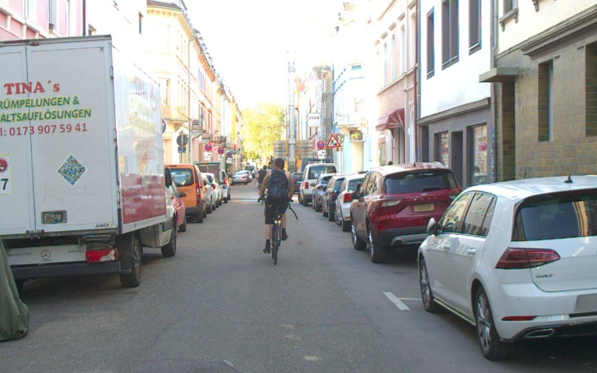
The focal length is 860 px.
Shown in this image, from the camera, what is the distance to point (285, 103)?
6859 centimetres

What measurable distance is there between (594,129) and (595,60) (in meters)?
1.17

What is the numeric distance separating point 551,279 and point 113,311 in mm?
5211

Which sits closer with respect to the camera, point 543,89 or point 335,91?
point 543,89

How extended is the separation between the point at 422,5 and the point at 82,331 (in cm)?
2522

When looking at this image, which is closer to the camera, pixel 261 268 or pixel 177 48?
pixel 261 268

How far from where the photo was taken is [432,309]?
10.0 meters

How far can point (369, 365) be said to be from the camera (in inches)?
275

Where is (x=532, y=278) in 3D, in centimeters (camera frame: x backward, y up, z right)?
(-700, -71, 189)

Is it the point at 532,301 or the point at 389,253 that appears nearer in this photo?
the point at 532,301

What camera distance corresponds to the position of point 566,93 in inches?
655

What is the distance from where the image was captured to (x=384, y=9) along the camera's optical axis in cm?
4091

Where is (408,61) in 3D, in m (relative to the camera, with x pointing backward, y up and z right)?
(-34.78, 4.82, 4.46)

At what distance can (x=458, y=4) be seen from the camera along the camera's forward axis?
2548cm

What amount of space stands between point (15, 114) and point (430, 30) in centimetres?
2189

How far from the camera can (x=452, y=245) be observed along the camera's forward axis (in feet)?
28.6

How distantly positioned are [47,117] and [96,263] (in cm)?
187

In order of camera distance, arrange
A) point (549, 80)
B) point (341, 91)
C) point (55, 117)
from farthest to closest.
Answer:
point (341, 91) → point (549, 80) → point (55, 117)

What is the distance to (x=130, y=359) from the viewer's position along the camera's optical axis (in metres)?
7.21

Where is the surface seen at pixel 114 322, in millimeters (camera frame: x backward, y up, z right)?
(-9268, -1395, -1982)

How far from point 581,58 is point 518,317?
9.93 meters

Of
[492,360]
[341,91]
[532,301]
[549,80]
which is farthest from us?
[341,91]

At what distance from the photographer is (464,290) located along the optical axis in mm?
8447
